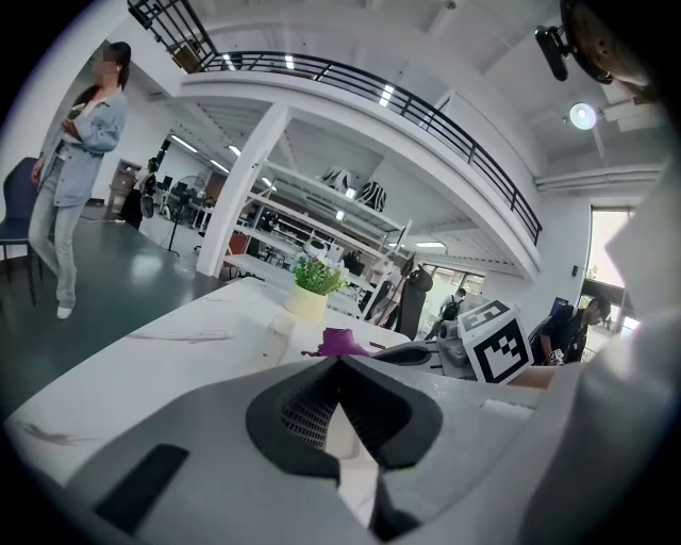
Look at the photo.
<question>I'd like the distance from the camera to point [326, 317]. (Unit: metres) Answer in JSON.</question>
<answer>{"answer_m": 0.509}</answer>
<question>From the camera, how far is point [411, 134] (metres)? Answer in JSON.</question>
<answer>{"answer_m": 1.449}</answer>
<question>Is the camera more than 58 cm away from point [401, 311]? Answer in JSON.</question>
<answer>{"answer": true}</answer>
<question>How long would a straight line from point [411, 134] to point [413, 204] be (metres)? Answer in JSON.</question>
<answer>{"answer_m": 1.674}</answer>
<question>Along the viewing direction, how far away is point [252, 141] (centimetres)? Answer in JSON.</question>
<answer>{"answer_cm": 143.2}</answer>
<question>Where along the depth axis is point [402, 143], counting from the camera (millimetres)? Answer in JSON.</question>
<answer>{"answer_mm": 1521}</answer>
